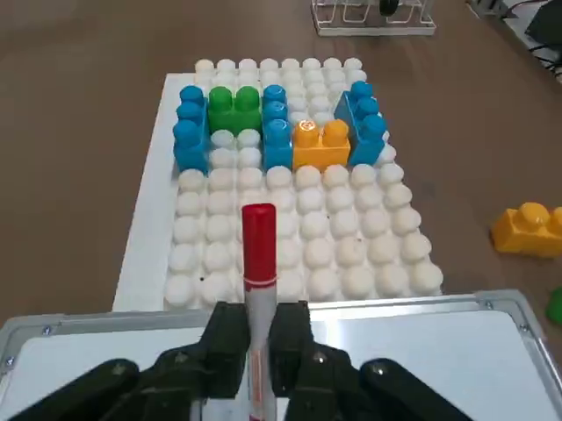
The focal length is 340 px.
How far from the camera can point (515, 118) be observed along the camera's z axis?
504 millimetres

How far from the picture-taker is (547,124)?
1.636ft

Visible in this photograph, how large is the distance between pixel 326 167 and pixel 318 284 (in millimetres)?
145

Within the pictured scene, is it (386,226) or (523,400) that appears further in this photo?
(386,226)

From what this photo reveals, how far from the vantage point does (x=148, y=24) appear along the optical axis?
0.620 metres

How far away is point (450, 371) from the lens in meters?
0.267

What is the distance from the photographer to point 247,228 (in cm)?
12.3

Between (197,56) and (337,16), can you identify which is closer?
(197,56)

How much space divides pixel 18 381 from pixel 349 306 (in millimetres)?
261

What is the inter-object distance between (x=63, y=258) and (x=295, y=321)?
0.991ft

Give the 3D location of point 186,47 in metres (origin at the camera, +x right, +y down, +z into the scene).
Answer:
(-0.166, -0.285, 0.577)

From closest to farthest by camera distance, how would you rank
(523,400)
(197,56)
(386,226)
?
(523,400) < (386,226) < (197,56)

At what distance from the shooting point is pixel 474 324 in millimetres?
289

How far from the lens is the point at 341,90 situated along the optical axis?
0.465m

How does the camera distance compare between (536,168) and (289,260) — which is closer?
(289,260)

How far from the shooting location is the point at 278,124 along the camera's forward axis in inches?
14.00

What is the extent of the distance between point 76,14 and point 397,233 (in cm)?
70.3

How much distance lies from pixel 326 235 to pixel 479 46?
55.5cm

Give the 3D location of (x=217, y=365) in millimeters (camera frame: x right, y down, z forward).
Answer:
(-21, 48, 108)

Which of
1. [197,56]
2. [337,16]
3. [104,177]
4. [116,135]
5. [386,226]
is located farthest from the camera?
[337,16]

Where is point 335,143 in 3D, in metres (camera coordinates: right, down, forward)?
(0.055, -0.076, 0.363)

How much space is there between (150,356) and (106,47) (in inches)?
20.88

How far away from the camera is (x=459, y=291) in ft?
1.101
